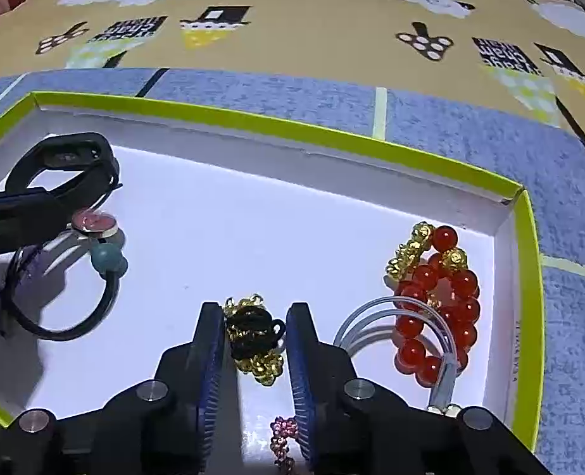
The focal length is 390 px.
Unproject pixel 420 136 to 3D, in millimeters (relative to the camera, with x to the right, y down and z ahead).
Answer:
(72, -55, 204)

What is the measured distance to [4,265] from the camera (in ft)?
0.478

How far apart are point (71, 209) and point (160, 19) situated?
18.70 inches

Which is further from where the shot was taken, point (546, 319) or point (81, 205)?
point (81, 205)

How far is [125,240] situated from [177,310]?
44mm

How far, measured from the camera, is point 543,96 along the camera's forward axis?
0.378 metres

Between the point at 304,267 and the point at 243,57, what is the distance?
334 millimetres

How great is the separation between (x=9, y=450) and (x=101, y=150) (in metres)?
0.157

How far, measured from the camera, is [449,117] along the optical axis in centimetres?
21.7

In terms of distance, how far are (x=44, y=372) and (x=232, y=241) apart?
9.5 cm

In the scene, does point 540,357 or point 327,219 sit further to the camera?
point 327,219

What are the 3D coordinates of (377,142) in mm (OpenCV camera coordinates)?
(36, -39, 156)

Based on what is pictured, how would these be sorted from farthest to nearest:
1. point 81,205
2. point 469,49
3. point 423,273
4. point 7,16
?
point 7,16 > point 469,49 > point 81,205 > point 423,273

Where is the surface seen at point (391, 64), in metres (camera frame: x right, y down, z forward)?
(0.116, -0.194, 0.402)

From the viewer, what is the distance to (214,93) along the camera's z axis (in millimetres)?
229

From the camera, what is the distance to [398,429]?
6.7 centimetres

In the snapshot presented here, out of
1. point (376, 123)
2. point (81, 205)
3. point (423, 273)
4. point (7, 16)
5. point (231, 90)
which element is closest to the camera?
point (423, 273)

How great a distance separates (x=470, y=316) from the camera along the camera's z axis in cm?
12.5

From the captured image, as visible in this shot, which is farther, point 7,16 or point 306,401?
point 7,16

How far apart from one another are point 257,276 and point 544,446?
0.133 metres

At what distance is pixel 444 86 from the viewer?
1.221 feet

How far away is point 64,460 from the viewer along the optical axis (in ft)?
0.192

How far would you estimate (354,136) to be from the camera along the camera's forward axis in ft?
0.515
